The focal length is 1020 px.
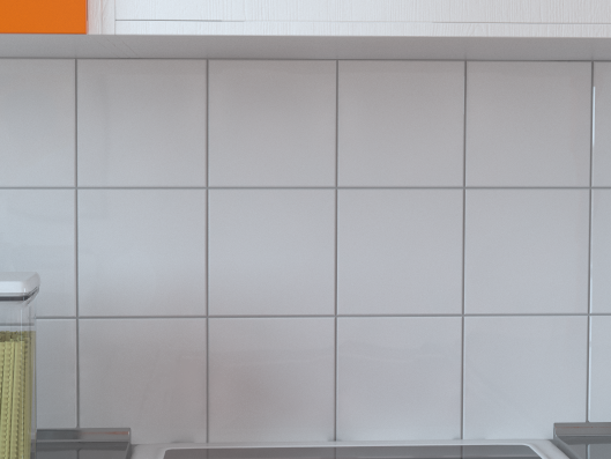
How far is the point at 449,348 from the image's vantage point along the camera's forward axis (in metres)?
1.52

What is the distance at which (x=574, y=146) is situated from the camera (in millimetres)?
1507

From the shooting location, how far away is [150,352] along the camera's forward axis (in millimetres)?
1484

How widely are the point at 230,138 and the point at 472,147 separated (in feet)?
1.16

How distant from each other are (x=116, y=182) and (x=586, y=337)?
2.38ft

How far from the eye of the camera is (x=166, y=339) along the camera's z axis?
58.4 inches

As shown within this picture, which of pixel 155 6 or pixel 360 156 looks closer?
pixel 155 6

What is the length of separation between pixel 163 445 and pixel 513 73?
0.74m

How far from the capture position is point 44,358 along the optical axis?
1.47 m

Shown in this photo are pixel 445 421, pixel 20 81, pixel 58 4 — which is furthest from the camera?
pixel 445 421

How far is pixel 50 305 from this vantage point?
57.7 inches

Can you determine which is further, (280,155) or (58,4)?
(280,155)

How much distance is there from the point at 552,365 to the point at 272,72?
0.60m

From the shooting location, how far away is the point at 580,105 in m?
1.50

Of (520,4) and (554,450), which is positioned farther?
(554,450)

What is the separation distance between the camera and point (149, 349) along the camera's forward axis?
4.87ft

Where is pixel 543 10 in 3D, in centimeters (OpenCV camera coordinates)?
(26, -24, 113)

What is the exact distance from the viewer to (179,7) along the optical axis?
1.10m

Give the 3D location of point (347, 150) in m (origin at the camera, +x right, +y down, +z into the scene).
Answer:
(0.06, -0.11, 1.48)

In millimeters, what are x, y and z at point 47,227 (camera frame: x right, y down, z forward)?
(-368, -3, 1454)

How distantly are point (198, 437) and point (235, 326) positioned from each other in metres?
0.17

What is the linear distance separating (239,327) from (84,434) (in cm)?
27

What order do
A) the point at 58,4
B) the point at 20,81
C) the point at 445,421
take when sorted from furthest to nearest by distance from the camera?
the point at 445,421, the point at 20,81, the point at 58,4
